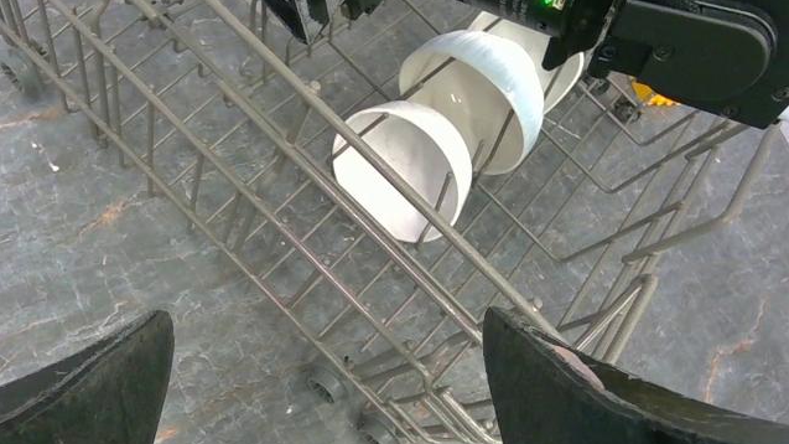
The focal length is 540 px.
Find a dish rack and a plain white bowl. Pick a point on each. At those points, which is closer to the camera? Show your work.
Dish rack: pixel (574, 241), depth ≈ 52.9 cm
Plain white bowl: pixel (483, 88), depth ≈ 40.1 cm
Depths: 40.1 < 52.9
Answer: plain white bowl
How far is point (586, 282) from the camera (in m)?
0.503
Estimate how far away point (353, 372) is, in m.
0.409
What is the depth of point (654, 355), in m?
0.507
